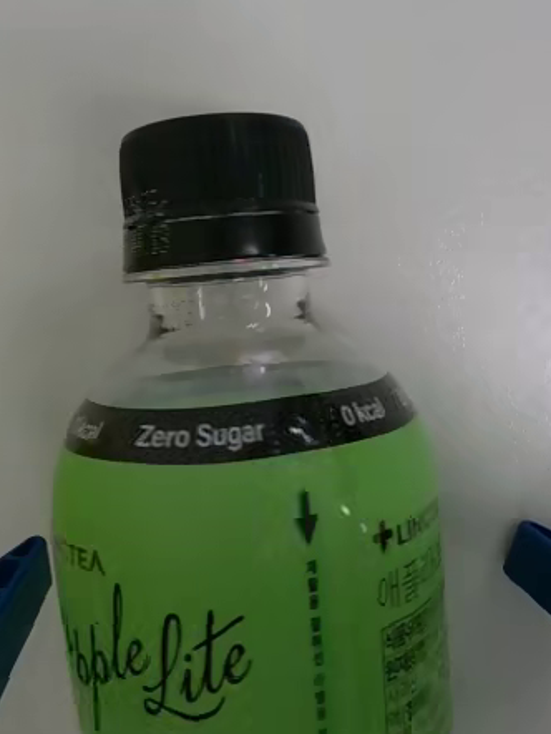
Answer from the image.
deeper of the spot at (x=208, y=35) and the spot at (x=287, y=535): the spot at (x=208, y=35)
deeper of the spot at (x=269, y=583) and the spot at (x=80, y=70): the spot at (x=80, y=70)
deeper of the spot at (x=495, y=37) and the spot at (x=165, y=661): the spot at (x=495, y=37)
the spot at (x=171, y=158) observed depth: 89 mm
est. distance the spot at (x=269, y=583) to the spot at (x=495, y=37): 109 mm
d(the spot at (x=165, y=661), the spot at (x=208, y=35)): 115 mm
